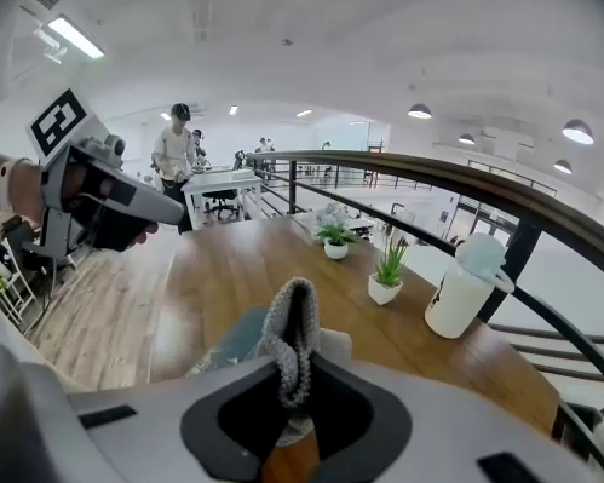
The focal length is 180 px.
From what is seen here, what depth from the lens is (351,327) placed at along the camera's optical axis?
28.5 centimetres

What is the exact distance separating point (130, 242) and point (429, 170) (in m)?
0.676

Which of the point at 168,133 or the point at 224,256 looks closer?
the point at 224,256

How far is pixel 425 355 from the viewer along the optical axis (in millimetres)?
227

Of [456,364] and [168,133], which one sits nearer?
[456,364]

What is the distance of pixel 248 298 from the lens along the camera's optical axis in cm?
34.6

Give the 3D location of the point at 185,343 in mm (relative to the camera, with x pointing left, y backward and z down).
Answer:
(189, -239, 160)

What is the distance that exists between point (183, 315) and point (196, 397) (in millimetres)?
319

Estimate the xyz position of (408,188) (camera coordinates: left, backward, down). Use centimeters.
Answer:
(-332.9, -531.8, -173.5)

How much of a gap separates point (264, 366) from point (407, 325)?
0.312 meters

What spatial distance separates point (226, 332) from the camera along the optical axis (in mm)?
269

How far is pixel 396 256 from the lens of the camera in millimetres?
311

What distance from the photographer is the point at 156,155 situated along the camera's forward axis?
151.2 centimetres

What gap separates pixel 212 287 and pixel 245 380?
1.175 ft

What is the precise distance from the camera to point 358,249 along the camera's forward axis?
1.767 feet

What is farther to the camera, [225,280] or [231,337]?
[225,280]

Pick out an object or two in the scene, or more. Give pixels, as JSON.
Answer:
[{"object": "dark railing", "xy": [523, 247]}]

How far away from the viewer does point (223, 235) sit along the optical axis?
2.054ft
